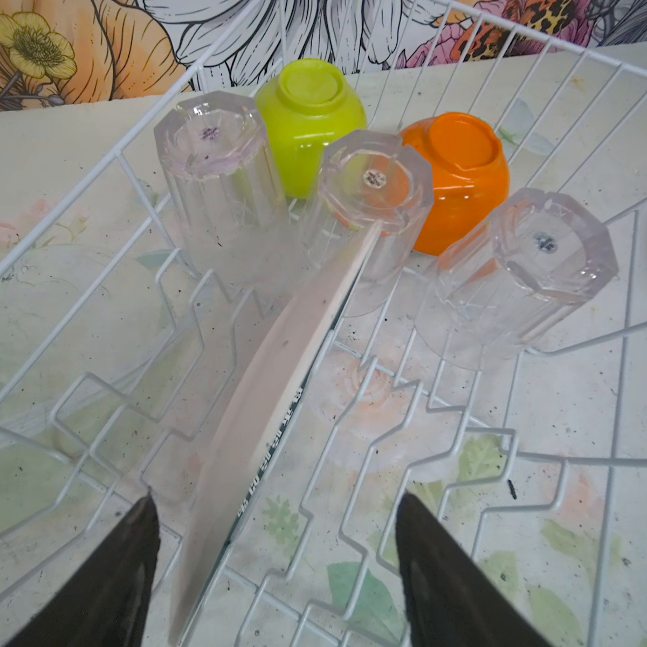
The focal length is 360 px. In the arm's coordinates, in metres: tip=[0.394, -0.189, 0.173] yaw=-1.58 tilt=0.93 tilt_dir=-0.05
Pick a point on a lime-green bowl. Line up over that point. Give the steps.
Lime-green bowl: pixel (306, 117)
Spot straight below the gripper: (263, 514)
Error right in the picture ≈ 0.028 m
Error up in the picture ≈ 0.248 m
Picture right, in the arm's axes = (cos(yaw), sin(yaw)) = (cos(-1.58), sin(-1.58)) = (-0.009, -1.000)
Picture up, in the arm's axes = (-sin(yaw), cos(yaw)) = (1.000, -0.009)
Move = error right × picture right + error up × picture up = 0.028 × (-0.009, -1.000) + 0.248 × (1.000, -0.009) = (0.248, -0.030) m
New position = tip + move = (0.394, -0.189) + (0.248, -0.030) = (0.642, -0.219) m
Distance to move = √(0.248² + (-0.030)²) = 0.250 m
Lined up before the move (within 0.02 m)? 0.250 ≥ 0.02, so no
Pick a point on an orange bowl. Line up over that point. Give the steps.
Orange bowl: pixel (457, 173)
Spot straight below the gripper: (263, 514)
Error right in the picture ≈ 0.135 m
Error up in the picture ≈ 0.202 m
Picture right, in the arm's axes = (cos(yaw), sin(yaw)) = (cos(-1.58), sin(-1.58)) = (-0.009, -1.000)
Picture up, in the arm's axes = (-sin(yaw), cos(yaw)) = (1.000, -0.009)
Move = error right × picture right + error up × picture up = 0.135 × (-0.009, -1.000) + 0.202 × (1.000, -0.009) = (0.201, -0.137) m
New position = tip + move = (0.394, -0.189) + (0.201, -0.137) = (0.595, -0.326) m
Distance to move = √(0.201² + (-0.137)²) = 0.243 m
Lined up before the move (within 0.02 m)? 0.243 ≥ 0.02, so no
